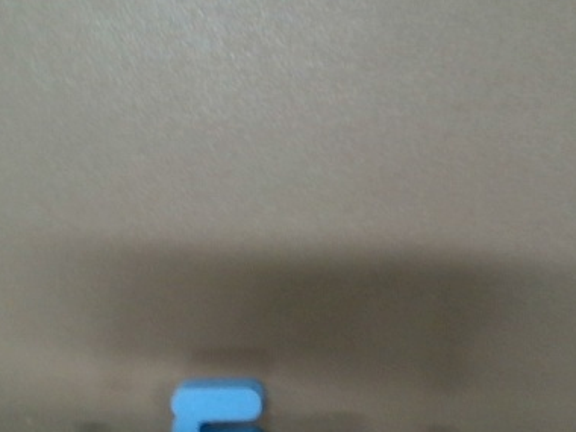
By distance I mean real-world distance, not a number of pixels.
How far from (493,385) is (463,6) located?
0.102 m

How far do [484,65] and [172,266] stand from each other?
0.321 feet

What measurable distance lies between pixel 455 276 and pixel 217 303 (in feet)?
0.214

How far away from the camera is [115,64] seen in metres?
0.154

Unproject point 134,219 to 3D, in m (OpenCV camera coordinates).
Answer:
(-0.041, 0.001, 0.158)

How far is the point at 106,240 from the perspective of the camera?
15.9 cm

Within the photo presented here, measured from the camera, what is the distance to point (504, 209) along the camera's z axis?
0.157 m

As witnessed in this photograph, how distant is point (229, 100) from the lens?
15.5 centimetres

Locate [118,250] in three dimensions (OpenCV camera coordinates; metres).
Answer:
(-0.046, 0.009, 0.159)

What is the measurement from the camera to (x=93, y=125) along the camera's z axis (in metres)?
0.155

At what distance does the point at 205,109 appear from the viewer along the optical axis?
15.5 centimetres

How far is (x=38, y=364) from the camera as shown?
16.2 cm

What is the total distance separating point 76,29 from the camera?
0.502 ft

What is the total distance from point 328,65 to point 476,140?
44mm

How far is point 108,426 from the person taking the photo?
0.538 feet

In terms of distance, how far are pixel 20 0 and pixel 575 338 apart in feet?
0.570

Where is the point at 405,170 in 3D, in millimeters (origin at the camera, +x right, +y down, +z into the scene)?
(31, -12, 156)

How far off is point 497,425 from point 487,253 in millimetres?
49
